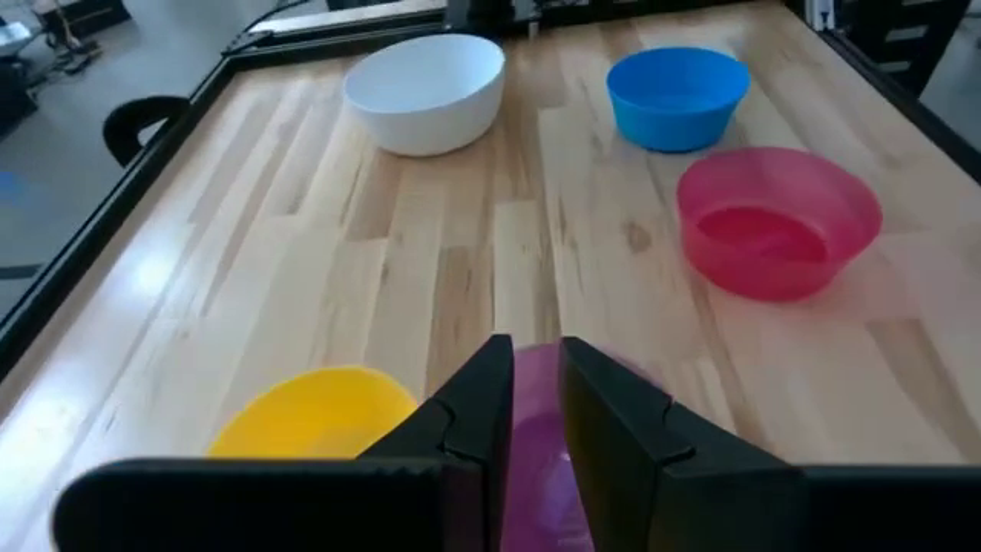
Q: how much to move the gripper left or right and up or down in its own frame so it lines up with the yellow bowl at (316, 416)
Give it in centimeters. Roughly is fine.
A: Aligning the claw with the yellow bowl at (316, 416) in the gripper's own frame takes 11 cm to the left and 11 cm down.
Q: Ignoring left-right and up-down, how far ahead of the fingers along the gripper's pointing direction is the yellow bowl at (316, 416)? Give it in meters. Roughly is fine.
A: In the pointing direction, the distance still to close between the jaws and the yellow bowl at (316, 416) is 0.14 m.
